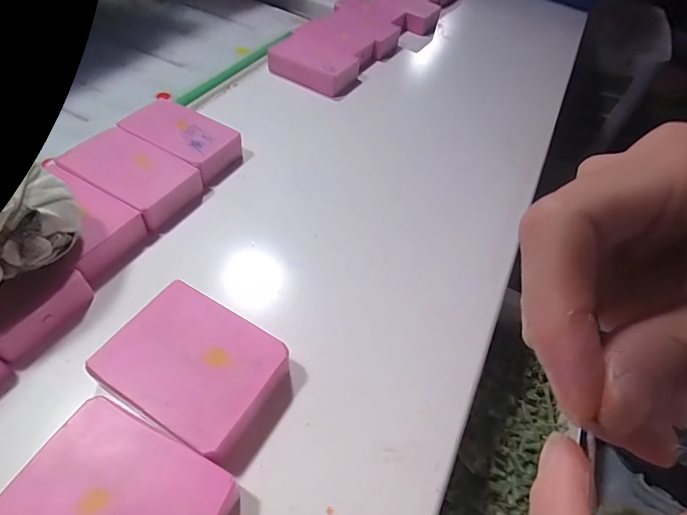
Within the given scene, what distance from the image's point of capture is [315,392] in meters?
0.188

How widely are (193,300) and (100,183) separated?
0.099 m

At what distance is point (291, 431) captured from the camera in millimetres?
175

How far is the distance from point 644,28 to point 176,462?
0.891 m

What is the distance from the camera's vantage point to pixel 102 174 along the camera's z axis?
9.07 inches

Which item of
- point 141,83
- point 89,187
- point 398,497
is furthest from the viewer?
point 141,83

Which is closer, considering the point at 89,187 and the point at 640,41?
the point at 89,187

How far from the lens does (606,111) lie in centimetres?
70.7

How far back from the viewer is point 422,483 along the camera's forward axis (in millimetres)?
169

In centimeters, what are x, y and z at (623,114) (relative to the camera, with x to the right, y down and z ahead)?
(50.4, -25.8, 72.4)

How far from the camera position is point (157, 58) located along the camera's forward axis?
0.331 meters

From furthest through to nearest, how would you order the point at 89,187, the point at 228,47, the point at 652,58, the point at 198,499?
the point at 652,58 → the point at 228,47 → the point at 89,187 → the point at 198,499

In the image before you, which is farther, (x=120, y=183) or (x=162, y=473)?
(x=120, y=183)

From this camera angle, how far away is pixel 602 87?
2.159 feet

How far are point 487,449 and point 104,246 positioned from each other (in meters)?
0.233

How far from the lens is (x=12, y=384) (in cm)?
17.2

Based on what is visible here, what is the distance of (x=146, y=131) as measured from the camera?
0.257 meters

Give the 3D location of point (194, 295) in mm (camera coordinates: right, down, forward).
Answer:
(-71, 18, 190)

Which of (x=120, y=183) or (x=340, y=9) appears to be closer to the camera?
(x=120, y=183)

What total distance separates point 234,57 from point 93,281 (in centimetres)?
23.3

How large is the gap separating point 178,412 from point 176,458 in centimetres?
1.6

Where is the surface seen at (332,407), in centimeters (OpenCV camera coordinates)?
(-0.5, 6.9, 18.5)

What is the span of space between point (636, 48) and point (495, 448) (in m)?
0.695
